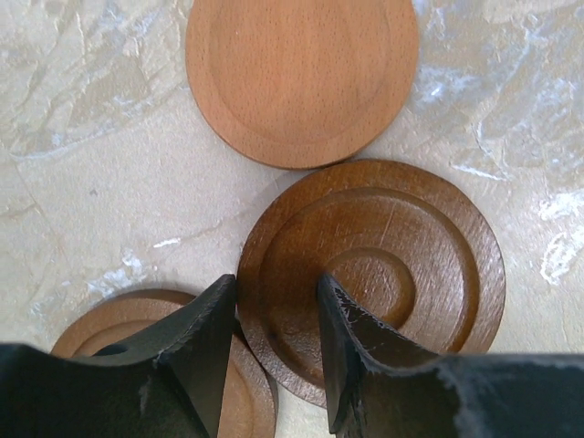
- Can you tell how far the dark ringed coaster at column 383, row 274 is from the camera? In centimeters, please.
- 14.6 cm
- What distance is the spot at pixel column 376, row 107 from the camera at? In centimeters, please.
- 13.7 cm
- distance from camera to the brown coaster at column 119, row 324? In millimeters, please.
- 159 mm
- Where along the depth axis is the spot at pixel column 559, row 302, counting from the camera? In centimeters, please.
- 15.0 cm
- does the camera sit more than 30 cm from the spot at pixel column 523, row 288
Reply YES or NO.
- NO
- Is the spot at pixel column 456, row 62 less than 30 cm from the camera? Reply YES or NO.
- YES
